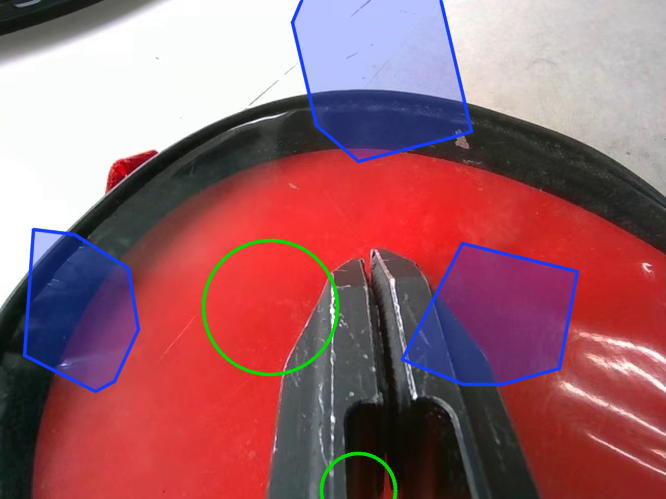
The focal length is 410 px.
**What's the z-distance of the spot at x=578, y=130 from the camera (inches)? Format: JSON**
{"result_in": 5.9}

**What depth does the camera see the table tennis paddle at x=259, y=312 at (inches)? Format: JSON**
{"result_in": 4.4}

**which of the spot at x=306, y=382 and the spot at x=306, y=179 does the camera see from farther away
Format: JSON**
{"result": "spot at x=306, y=179"}

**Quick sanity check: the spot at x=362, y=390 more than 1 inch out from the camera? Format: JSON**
{"result": true}

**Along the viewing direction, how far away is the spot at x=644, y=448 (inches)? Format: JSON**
{"result_in": 3.6}

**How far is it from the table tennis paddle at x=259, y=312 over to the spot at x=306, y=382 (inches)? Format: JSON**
{"result_in": 2.0}

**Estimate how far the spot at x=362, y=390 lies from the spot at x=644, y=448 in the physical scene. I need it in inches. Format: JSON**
{"result_in": 3.1}

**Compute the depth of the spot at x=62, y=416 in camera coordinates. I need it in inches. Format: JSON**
{"result_in": 4.1}

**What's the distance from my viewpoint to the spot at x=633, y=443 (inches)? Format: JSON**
{"result_in": 3.6}

